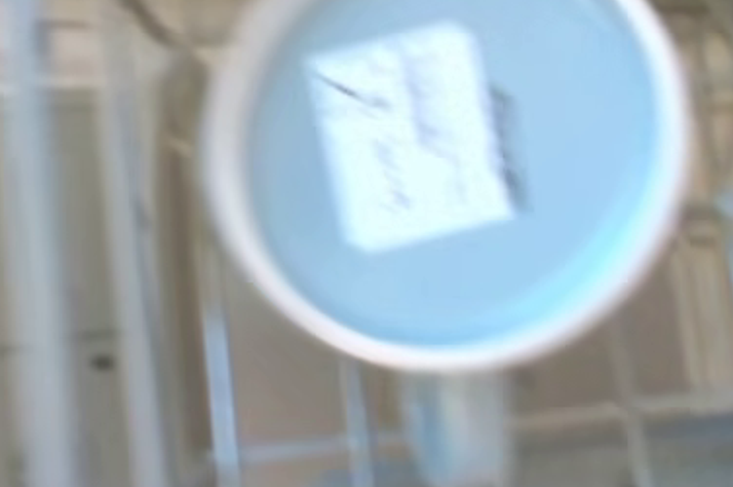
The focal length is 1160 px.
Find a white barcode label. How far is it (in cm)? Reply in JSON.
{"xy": [402, 104], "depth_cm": 19.4}
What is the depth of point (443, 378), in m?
0.21
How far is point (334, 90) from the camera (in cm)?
19.4
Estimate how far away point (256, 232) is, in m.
0.19
